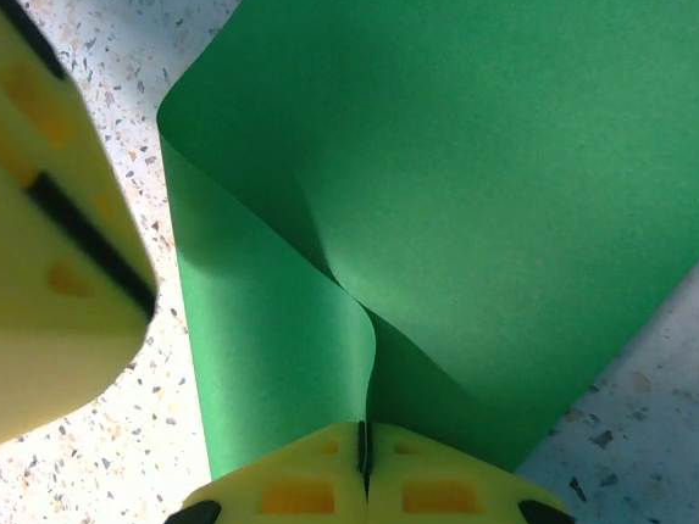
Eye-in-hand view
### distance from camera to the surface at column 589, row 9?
Maybe 7.6 centimeters.

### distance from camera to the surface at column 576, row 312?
Maybe 7.8 centimeters.

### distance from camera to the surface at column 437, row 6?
Maybe 8.5 centimeters.

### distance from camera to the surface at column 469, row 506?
Maybe 6.7 centimeters.

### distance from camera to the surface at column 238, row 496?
Maybe 6.4 centimeters.

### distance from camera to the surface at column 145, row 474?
Maybe 11.7 centimeters.

